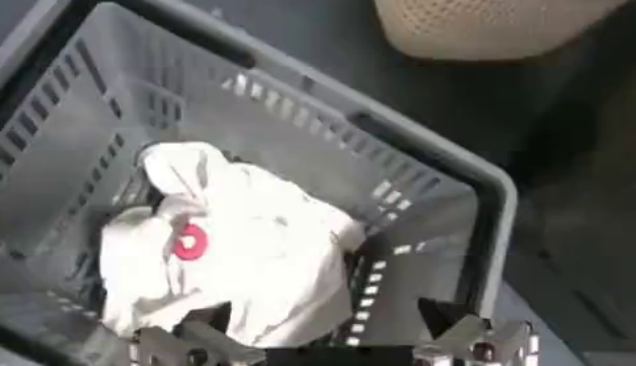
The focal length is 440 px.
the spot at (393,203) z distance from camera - 48.8 cm.
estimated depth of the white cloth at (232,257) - 50.1 cm.
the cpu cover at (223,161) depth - No cpu cover in this image.
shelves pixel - Shelves not visible.
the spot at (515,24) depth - 57.9 cm.
